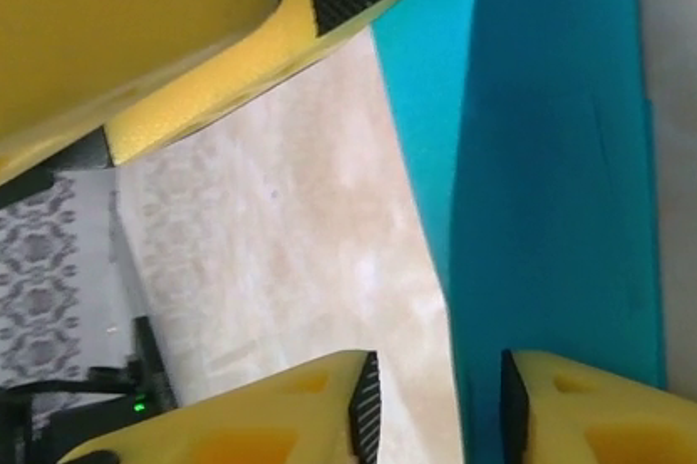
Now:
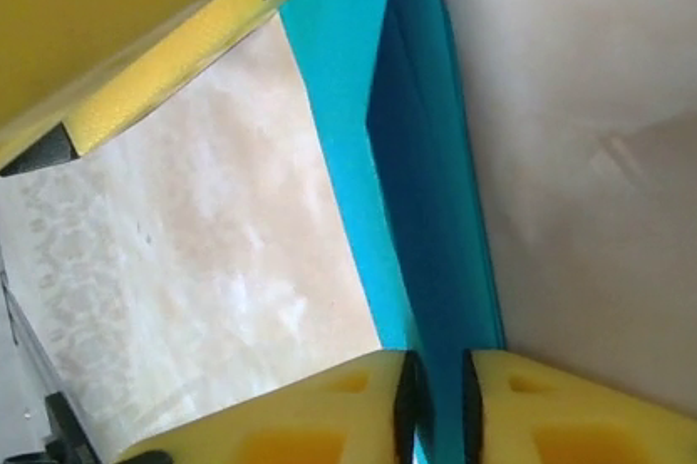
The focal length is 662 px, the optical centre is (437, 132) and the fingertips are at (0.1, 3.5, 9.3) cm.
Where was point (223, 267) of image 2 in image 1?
[355, 239]
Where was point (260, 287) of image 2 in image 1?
[393, 268]
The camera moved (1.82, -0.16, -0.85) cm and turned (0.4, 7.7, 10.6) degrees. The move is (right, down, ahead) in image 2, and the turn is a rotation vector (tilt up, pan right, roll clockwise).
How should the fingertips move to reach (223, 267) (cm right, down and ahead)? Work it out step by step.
Match in image 1: (355, 239)
Lens distortion: small
Corrected for the turn = (355, 239) rotated by (-0.4, -7.7, -10.6) degrees = (285, 268)
Disparity in x = 285 − 223 = 62 px
Pixels from centre = 285 − 437 = -152 px
Depth = (focal length × move right − pixels from centre × move ahead) / disparity = (662 × 1.82 − (-152) × (-0.85)) / 62 = (1204.84 − 129.2) / 62 = 1075.64 / 62 = 17.3 cm
Right of the camera = (x − centre x) × depth / focal length = (223 − 437) × 17.3 / 662 = -5.6 cm
Down from the camera = (y − centre y) × depth / focal length = (267 − 132) × 17.3 / 662 = 3.5 cm
From the fingertips = (right, down, depth) − fingertips = (-5.6, 3.5, 17.3) − (0.1, 3.5, 9.3) = (-5.7, 0.0, 8.0) cm
Is that point where the fingertips would close? no
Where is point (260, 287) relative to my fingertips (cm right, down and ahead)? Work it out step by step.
Match in image 1: (393, 268)
Lens distortion: small
Corrected for the turn = (393, 268) rotated by (-0.4, -7.7, -10.6) degrees = (330, 289)
Disparity in x = 330 − 260 = 70 px
Pixels from centre = 330 − 437 = -107 px
Depth = (focal length × move right − pixels from centre × move ahead) / disparity = (662 × 1.82 − (-107) × (-0.85)) / 70 = (1204.84 − 90.95) / 70 = 1113.89 / 70 = 15.9 cm
Right of the camera = (x − centre x) × depth / focal length = (260 − 437) × 15.9 / 662 = -4.3 cm
Down from the camera = (y − centre y) × depth / focal length = (287 − 132) × 15.9 / 662 = 3.7 cm
From the fingertips = (right, down, depth) − fingertips = (-4.3, 3.7, 15.9) − (0.1, 3.5, 9.3) = (-4.4, 0.2, 6.6) cm
Is that point where the fingertips would close? no
